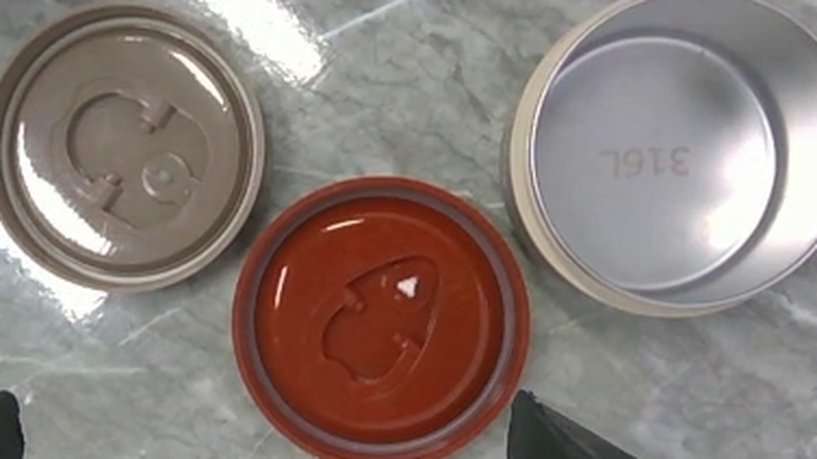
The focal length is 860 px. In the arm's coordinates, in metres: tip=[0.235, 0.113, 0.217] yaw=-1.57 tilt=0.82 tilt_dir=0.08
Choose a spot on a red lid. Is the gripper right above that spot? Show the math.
Red lid: pixel (382, 299)
Going straight down, the gripper lands at: (325, 329)
Gap right in the picture ≈ 0.023 m
Gap up in the picture ≈ 0.012 m
Picture right, in the arm's axes = (cos(yaw), sin(yaw)) = (cos(-1.57), sin(-1.57)) = (0.001, -1.000)
Picture up, in the arm's axes = (-sin(yaw), cos(yaw)) = (1.000, 0.001)
Move = gap right × picture right + gap up × picture up = 0.023 × (0.001, -1.000) + 0.012 × (1.000, 0.001) = (0.012, -0.023) m
Target = tip + move = (0.235, 0.113) + (0.012, -0.023) = (0.247, 0.090) m
Distance to move = √(0.012² + (-0.023)²) = 0.026 m
Lined up (within 0.02 m)? 0.026 ≥ 0.02, so no
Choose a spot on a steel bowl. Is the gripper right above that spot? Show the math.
Steel bowl: pixel (679, 154)
Going straight down, the gripper lands at: (325, 329)
Gap right in the picture ≈ 0.140 m
Gap up in the picture ≈ 0.070 m
Picture right, in the arm's axes = (cos(yaw), sin(yaw)) = (cos(-1.57), sin(-1.57)) = (0.001, -1.000)
Picture up, in the arm's axes = (-sin(yaw), cos(yaw)) = (1.000, 0.001)
Move = gap right × picture right + gap up × picture up = 0.140 × (0.001, -1.000) + 0.070 × (1.000, 0.001) = (0.070, -0.140) m
Target = tip + move = (0.235, 0.113) + (0.070, -0.140) = (0.305, -0.027) m
Distance to move = √(0.070² + (-0.140)²) = 0.157 m
Lined up (within 0.02 m)? 0.157 ≥ 0.02, so no
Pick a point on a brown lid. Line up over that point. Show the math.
Brown lid: pixel (122, 130)
Going straight down, the gripper lands at: (325, 329)
Gap right in the picture ≈ -0.085 m
Gap up in the picture ≈ 0.082 m
Picture right, in the arm's axes = (cos(yaw), sin(yaw)) = (cos(-1.57), sin(-1.57)) = (0.001, -1.000)
Picture up, in the arm's axes = (-sin(yaw), cos(yaw)) = (1.000, 0.001)
Move = gap right × picture right + gap up × picture up = -0.085 × (0.001, -1.000) + 0.082 × (1.000, 0.001) = (0.082, 0.085) m
Target = tip + move = (0.235, 0.113) + (0.082, 0.085) = (0.317, 0.198) m
Distance to move = √(0.082² + 0.085²) = 0.118 m
Lined up already (within 0.02 m)? 0.118 ≥ 0.02, so no
